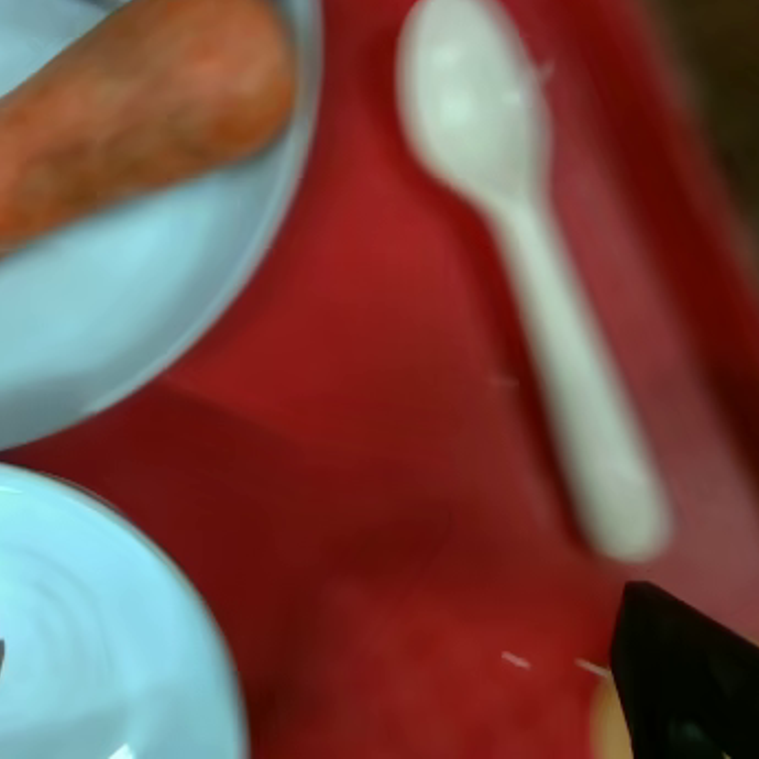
1. Estimate the distance from the fingertips to the red tray at (331, 465). Roughly is fine.
0.09 m
2. Estimate the distance from the fingertips to the carrot at (159, 100). Roughly is fine.
0.10 m
